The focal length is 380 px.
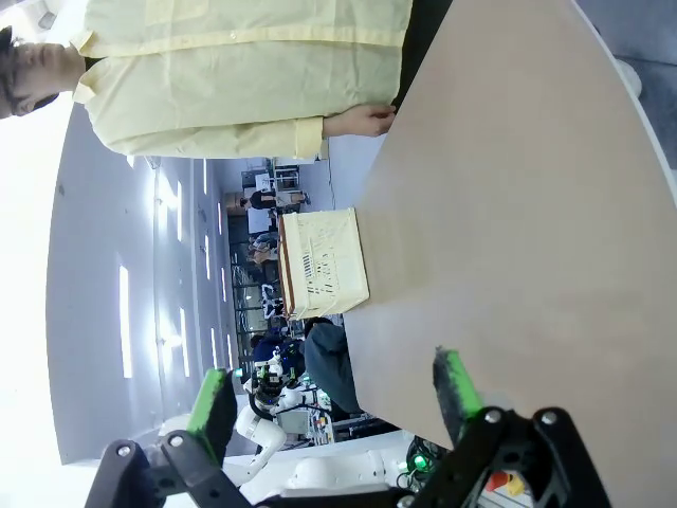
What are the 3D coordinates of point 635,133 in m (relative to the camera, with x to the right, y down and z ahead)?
(0.224, -0.096, 0.214)

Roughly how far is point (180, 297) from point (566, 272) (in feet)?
16.880

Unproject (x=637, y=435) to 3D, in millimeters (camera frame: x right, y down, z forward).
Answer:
(247, 143, 221)

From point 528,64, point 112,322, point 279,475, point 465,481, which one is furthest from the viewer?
point 112,322

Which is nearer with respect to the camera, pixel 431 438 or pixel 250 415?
pixel 431 438

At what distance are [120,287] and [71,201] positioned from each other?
1.067 m

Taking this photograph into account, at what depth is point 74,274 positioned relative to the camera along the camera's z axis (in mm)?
2252

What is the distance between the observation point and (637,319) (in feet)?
0.756

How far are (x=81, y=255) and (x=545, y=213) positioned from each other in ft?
9.649

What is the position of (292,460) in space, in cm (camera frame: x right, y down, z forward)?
(-23.8, 104.2, 180.5)

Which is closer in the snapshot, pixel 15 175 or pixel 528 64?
pixel 528 64

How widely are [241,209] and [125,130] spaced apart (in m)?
4.552

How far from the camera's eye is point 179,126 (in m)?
0.750

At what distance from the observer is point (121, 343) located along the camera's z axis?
296.5cm

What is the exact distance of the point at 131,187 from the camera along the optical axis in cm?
351.4

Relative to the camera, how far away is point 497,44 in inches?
14.01

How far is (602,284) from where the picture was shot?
26.9 centimetres

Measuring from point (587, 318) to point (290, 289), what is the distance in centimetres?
74.6

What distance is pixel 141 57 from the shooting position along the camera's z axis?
640 mm

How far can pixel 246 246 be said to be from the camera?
508.4 centimetres

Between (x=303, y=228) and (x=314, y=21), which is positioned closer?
(x=314, y=21)

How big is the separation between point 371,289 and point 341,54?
0.570 m

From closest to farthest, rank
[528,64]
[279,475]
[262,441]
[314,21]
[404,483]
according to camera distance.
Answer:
1. [528,64]
2. [314,21]
3. [404,483]
4. [262,441]
5. [279,475]
